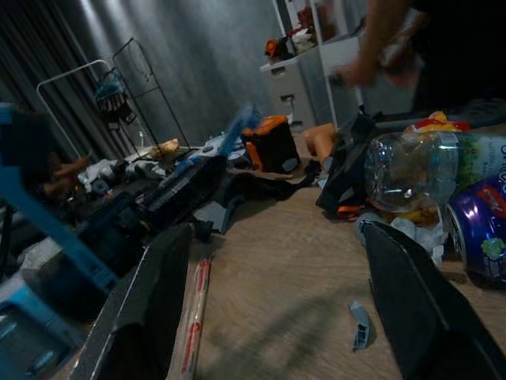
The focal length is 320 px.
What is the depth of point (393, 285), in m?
0.08
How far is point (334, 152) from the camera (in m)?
0.36
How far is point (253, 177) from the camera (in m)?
0.46
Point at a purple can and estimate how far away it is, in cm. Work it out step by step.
Pixel: (477, 211)
Edges: (475, 184), (475, 272)
Apparent size = 272 - 184 = 88 px
Actual size ≈ 6.5 cm
Depth = focal length × actual size / apparent size = 320 × 6.5 / 88 = 23.6 cm
